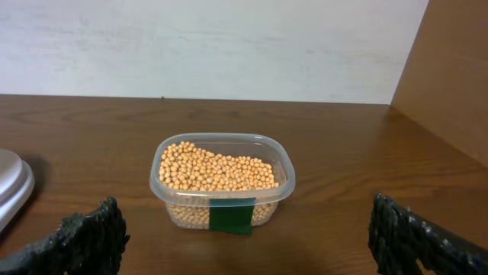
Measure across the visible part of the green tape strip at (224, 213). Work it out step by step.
True size ~ 4.6 cm
Endpoints: (209, 212), (251, 216)
Size in the image = sqrt((251 - 209)**2 + (216 - 212)**2) = 42 px
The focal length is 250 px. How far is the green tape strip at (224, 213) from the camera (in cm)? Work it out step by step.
Distance from the camera = focal length * true size / size in the image = 250 * 4.6 / 42 = 27.4 cm
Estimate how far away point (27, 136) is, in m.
0.412
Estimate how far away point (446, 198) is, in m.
0.375
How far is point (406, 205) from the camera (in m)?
0.356
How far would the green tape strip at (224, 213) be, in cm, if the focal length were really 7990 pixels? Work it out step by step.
Distance from the camera = focal length * true size / size in the image = 7990 * 4.6 / 42 = 875.1 cm
